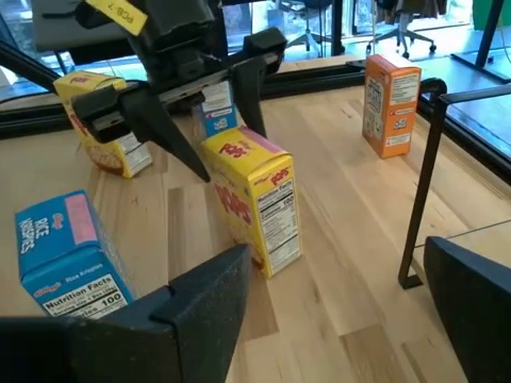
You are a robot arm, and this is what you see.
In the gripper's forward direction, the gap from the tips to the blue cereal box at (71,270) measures 7.1 cm.
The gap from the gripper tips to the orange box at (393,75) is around 35.1 cm.
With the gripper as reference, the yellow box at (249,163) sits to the left.
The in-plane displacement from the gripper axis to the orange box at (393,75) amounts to 9.1 cm to the right and 4.2 cm up.
